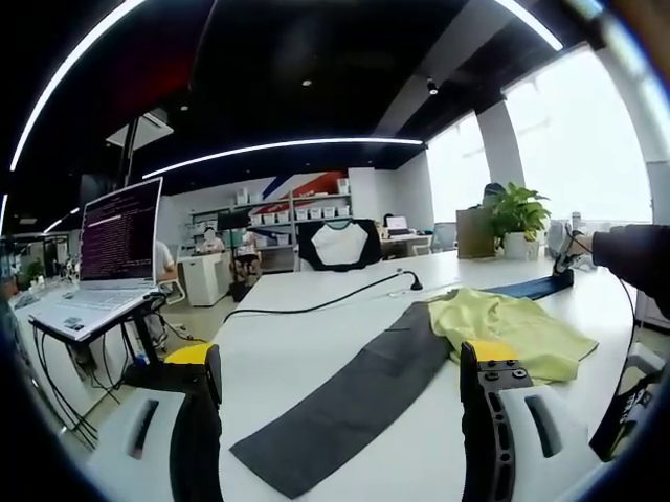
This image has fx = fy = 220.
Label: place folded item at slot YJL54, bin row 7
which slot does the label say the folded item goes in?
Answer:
The folded item goes in slot YJL54.
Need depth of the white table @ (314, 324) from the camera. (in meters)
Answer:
0.5 meters
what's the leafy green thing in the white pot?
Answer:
A potted plant
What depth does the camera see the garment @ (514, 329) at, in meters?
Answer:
0.3 meters
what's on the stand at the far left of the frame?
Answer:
An open laptop
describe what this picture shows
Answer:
A wide-angle view of an office with two gripper jaws in front of a white table holding dark grey and yellow-green fabric, with a laptop on a stand to the left and people working in the background.
